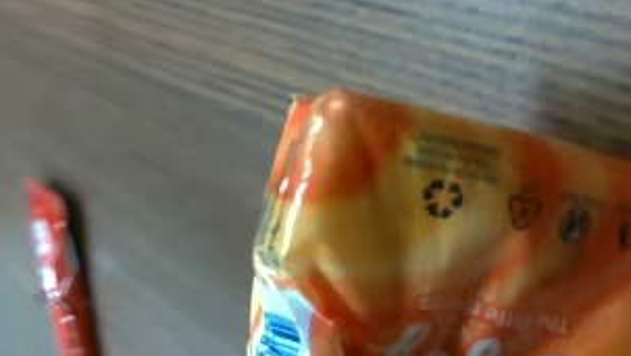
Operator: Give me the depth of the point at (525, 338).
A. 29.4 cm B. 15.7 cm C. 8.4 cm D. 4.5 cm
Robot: C
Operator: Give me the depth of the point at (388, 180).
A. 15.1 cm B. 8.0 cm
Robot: B
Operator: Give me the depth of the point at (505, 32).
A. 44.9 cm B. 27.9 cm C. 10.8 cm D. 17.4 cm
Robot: C
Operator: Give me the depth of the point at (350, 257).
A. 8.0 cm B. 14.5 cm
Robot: A
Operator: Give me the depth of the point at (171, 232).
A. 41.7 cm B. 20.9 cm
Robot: B
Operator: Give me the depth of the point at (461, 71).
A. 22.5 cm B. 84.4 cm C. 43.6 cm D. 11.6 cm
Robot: D
